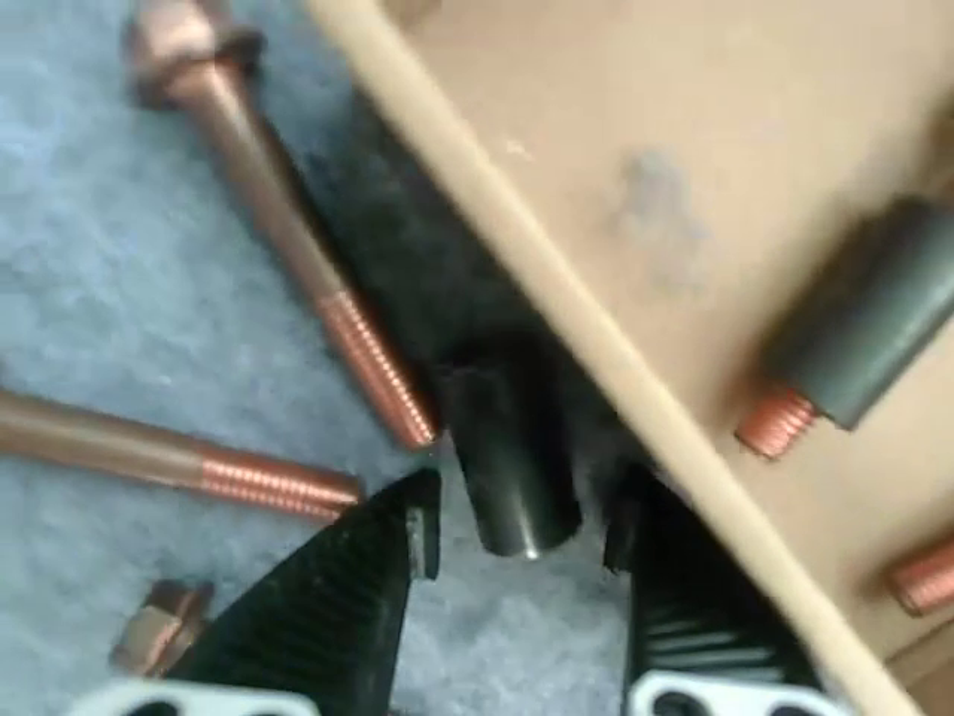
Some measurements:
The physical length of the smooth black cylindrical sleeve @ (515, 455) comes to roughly 3.5 cm.
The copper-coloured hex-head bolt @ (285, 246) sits 10.1 cm from the camera.
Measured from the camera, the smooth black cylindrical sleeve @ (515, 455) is 10.4 cm away.
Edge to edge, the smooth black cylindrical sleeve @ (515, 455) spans 1.8 cm.
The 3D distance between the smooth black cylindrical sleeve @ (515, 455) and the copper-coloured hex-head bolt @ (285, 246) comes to 4.7 cm.
